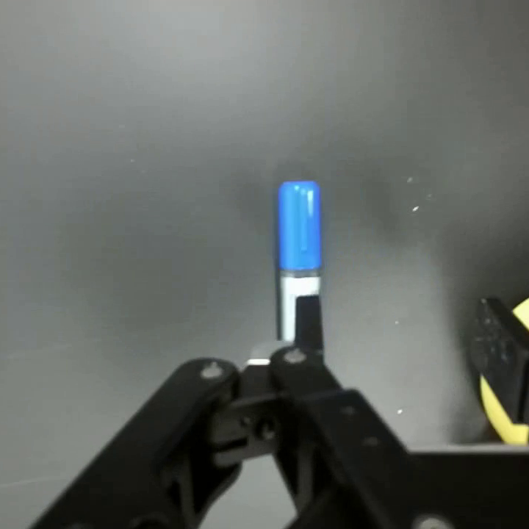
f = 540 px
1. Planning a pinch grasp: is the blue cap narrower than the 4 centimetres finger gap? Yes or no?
yes
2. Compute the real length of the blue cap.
about 3.8 centimetres
